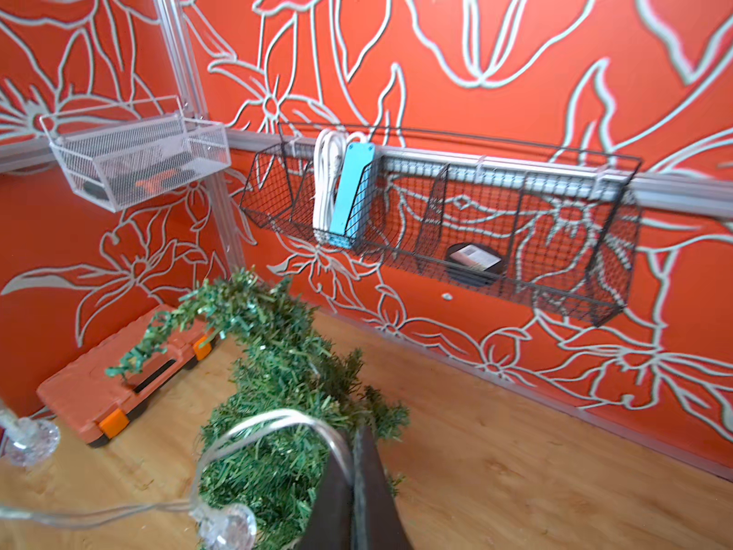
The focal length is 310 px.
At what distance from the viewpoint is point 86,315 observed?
62.2 cm

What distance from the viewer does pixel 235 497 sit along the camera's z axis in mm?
252

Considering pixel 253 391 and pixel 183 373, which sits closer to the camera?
pixel 253 391

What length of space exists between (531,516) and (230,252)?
868 mm

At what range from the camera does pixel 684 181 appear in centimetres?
38.3

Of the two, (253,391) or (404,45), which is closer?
(253,391)

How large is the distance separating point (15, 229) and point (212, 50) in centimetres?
47.4

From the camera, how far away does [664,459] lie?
0.524 metres

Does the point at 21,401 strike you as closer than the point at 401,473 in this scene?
No

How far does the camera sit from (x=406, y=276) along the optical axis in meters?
0.665

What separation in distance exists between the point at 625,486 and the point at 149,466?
75.7cm

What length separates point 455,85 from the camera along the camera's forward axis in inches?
17.79

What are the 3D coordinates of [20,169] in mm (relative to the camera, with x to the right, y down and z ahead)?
(-578, -164, 484)

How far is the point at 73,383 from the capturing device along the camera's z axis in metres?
0.565

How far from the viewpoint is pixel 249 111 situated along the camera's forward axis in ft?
2.125

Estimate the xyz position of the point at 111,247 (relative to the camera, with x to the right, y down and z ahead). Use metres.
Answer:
(-0.544, -0.055, 0.630)

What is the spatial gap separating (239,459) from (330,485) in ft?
0.744
